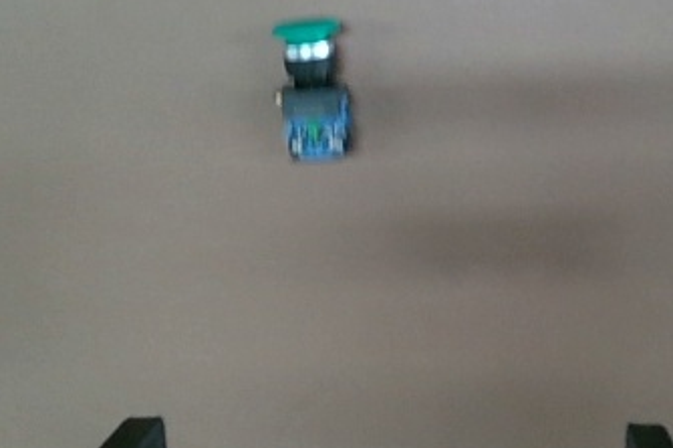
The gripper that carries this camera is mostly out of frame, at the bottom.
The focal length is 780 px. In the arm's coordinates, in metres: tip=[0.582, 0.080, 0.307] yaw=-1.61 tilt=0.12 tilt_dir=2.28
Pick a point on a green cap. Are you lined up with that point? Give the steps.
Green cap: at (309, 29)
Going straight down, the gripper lands at: (476, 156)
Offset right in the picture ≈ -0.089 m
Offset up in the picture ≈ 0.077 m
Picture right, in the arm's axes = (cos(yaw), sin(yaw)) = (cos(-1.61), sin(-1.61)) = (-0.039, -0.999)
Picture up, in the arm's axes = (-sin(yaw), cos(yaw)) = (0.999, -0.039)
Move = offset right × picture right + offset up × picture up = -0.089 × (-0.039, -0.999) + 0.077 × (0.999, -0.039) = (0.080, 0.086) m
Goal = tip + move = (0.582, 0.080) + (0.080, 0.086) = (0.662, 0.166) m
Length of the move = √(0.080² + 0.086²) = 0.117 m
Lined up (within 0.02 m)? 0.117 ≥ 0.02, so no
